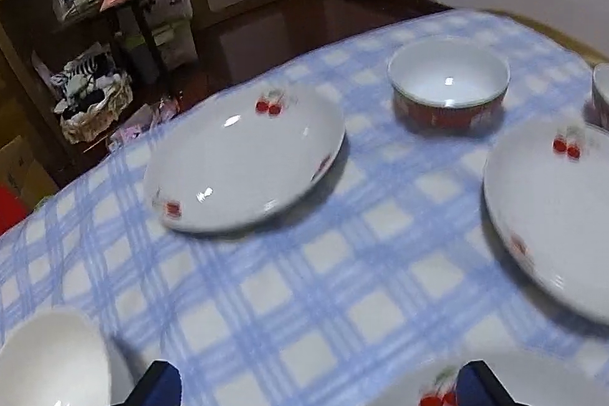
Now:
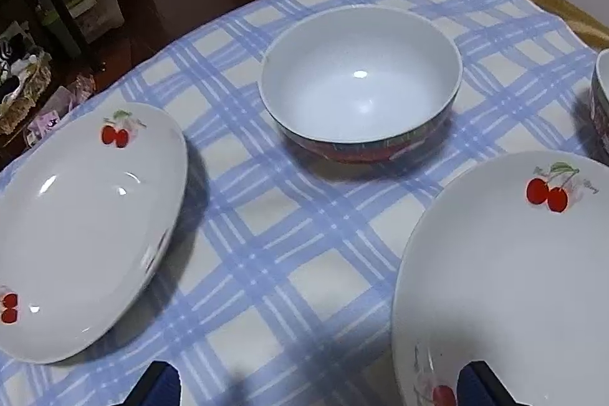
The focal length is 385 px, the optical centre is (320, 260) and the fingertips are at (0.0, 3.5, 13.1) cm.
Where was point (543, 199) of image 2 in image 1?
[564, 151]
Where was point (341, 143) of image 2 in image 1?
[442, 107]
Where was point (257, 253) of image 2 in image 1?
[391, 172]
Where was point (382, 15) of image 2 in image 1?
[459, 45]
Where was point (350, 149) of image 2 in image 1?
[447, 112]
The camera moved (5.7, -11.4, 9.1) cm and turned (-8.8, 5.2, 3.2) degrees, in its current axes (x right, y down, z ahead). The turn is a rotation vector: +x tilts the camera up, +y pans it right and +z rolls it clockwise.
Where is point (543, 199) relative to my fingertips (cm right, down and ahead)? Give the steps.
In image 1: (564, 151)
Lens distortion: too large to triangulate
Depth by eye ≈ 18.5 cm
Right of the camera ≈ 12.4 cm
Down from the camera ≈ -3.4 cm
Offset = (right, down, depth) - fingertips = (12.4, -3.4, 18.5) - (0.0, 3.5, 13.1) = (12.4, -6.9, 5.4) cm
Between the fingers? no
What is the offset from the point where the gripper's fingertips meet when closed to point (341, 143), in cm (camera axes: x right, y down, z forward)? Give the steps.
In image 1: (442, 107)
Lens distortion: too large to triangulate
Depth by eye ≈ 16.9 cm
Right of the camera ≈ 1.0 cm
Down from the camera ≈ -5.3 cm
Offset = (right, down, depth) - fingertips = (1.0, -5.3, 16.9) - (0.0, 3.5, 13.1) = (1.0, -8.8, 3.8) cm
Between the fingers? no
